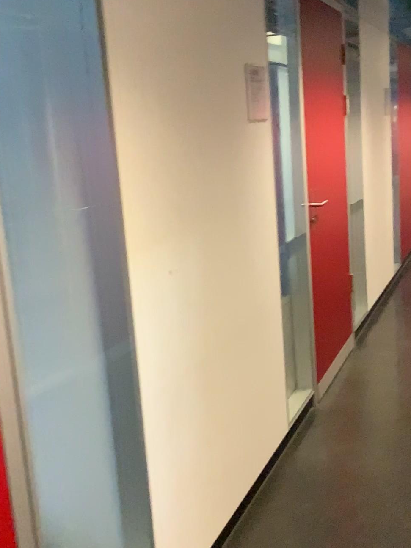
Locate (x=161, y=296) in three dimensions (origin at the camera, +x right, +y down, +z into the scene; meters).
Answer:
(-0.13, 0.07, 1.98)

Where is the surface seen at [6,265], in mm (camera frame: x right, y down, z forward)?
(-576, -26, 1967)

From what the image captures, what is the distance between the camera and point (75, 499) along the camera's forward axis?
209 cm

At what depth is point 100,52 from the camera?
5.42 ft

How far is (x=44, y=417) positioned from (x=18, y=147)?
0.81m

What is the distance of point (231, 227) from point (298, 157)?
3.59 ft

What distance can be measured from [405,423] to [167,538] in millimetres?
1626

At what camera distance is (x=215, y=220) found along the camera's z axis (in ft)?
7.63

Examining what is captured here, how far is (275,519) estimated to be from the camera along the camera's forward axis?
101 inches

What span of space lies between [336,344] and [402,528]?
161 centimetres

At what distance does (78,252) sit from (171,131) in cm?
46

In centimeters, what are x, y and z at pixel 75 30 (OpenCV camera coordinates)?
(-32, -61, 167)

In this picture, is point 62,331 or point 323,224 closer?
point 62,331

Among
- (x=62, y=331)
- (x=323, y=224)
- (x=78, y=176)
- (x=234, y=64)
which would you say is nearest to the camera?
(x=78, y=176)

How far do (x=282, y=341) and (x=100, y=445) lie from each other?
123cm

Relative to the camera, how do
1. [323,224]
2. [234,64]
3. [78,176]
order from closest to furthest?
[78,176] < [234,64] < [323,224]

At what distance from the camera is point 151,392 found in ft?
6.37

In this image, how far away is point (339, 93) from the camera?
3.98m

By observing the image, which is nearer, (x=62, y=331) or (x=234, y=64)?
(x=62, y=331)

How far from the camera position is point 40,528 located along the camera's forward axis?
7.05ft

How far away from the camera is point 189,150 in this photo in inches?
83.9

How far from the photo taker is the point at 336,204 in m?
3.92
